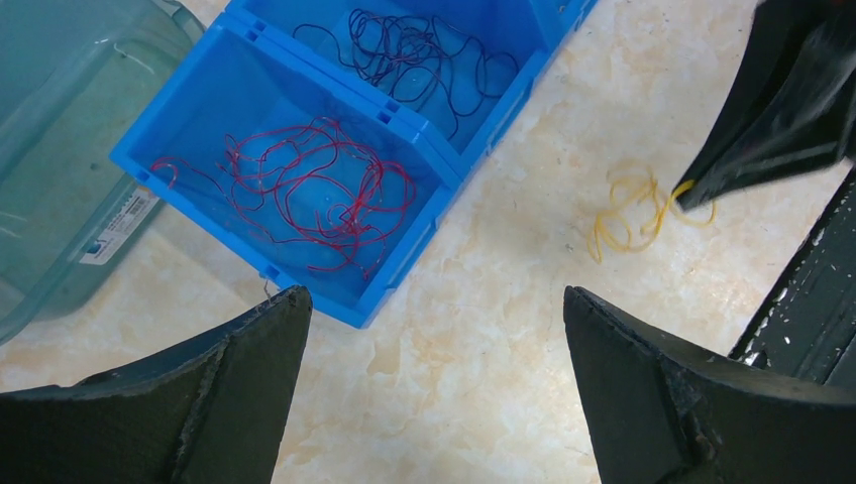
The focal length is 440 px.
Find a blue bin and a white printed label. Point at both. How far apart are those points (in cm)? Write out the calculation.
Blue bin: pixel (241, 91), depth ≈ 40.7 cm
White printed label: pixel (140, 202), depth ≈ 40.7 cm
Gap in the image plane ≈ 14.1 cm
Depth gap = 40.7 - 40.7 = 0.0 cm
Straight-line distance = √(gap in the image plane² + depth gap²) = √(14.1² + 0.0²) = 14.1 cm
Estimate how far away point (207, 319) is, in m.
0.430
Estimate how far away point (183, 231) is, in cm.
44.7
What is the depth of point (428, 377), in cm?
40.1
